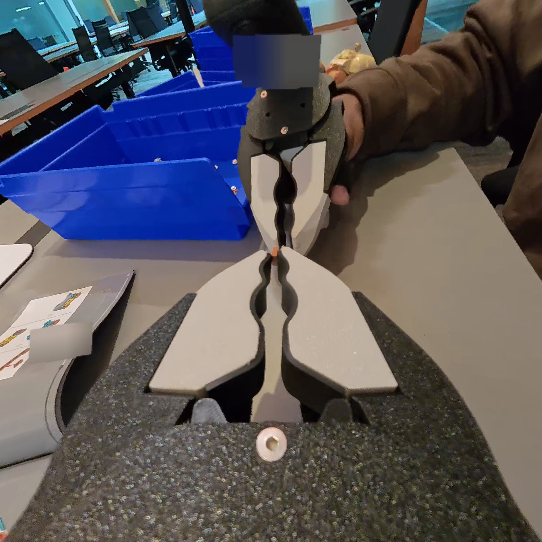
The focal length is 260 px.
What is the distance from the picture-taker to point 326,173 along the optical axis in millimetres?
189

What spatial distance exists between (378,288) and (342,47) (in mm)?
1217

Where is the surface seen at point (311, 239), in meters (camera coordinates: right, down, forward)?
(0.032, -0.025, 0.196)

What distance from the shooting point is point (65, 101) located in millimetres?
1885

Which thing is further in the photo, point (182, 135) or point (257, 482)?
point (182, 135)

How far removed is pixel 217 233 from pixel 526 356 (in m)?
0.28

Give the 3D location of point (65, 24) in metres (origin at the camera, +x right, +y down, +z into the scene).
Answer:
(-3.960, -4.788, 4.970)

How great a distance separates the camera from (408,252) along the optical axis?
23.5 cm

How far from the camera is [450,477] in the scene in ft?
0.15

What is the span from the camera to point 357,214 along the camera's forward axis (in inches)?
11.08

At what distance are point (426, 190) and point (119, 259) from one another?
36.8 centimetres

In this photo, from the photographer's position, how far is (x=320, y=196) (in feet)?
0.62

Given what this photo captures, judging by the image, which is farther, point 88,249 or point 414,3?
point 414,3

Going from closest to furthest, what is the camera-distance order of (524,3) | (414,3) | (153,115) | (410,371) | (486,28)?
(410,371)
(524,3)
(486,28)
(153,115)
(414,3)

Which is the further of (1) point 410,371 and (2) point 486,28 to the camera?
(2) point 486,28

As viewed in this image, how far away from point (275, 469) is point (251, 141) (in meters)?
0.23

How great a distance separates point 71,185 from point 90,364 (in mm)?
176

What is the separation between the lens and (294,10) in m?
0.15

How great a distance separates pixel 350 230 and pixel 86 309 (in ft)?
0.90

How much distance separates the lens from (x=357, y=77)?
26.8cm

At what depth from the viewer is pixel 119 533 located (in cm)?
4.0

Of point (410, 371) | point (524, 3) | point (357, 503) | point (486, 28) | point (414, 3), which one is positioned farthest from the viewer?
point (414, 3)

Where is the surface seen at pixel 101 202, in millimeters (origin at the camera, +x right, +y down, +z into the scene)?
(-181, -74, 275)
